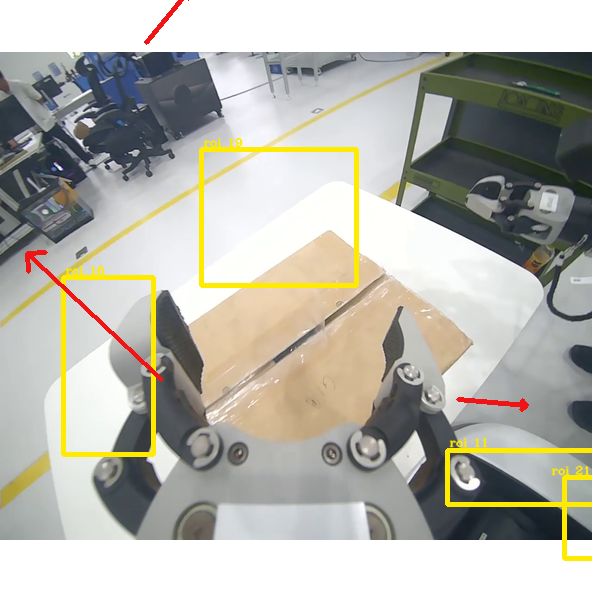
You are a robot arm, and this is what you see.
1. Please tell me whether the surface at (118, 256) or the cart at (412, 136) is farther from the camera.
The surface at (118, 256)
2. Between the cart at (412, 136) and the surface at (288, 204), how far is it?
1039 mm
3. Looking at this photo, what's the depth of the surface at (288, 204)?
1717 mm
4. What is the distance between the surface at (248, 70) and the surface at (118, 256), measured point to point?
4861 mm
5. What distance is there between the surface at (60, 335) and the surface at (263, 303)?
1927 mm
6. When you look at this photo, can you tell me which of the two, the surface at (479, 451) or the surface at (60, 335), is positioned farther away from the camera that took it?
The surface at (60, 335)
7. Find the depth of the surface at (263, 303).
300 mm
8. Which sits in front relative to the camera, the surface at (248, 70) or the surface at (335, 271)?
The surface at (335, 271)
